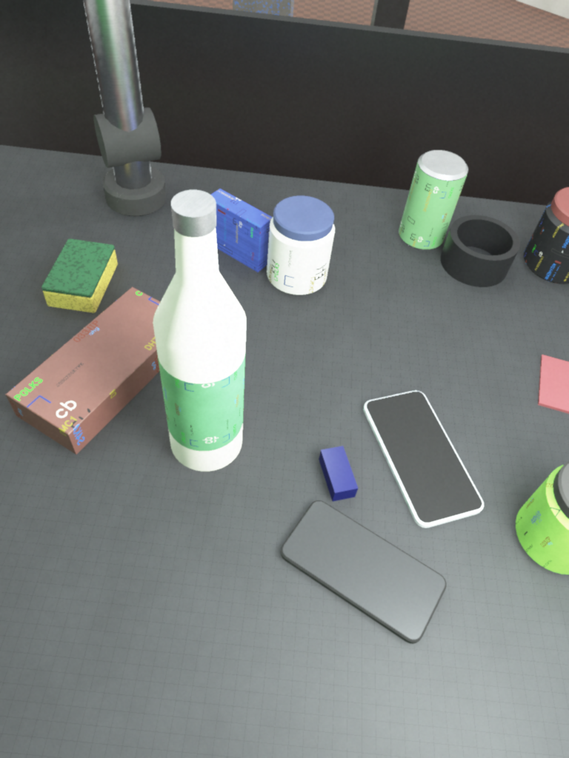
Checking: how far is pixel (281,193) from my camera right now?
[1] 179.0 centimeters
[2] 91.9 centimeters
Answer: [2]
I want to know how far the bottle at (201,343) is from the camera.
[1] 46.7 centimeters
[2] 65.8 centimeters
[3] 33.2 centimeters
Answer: [1]
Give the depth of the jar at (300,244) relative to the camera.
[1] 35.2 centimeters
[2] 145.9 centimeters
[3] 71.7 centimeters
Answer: [3]
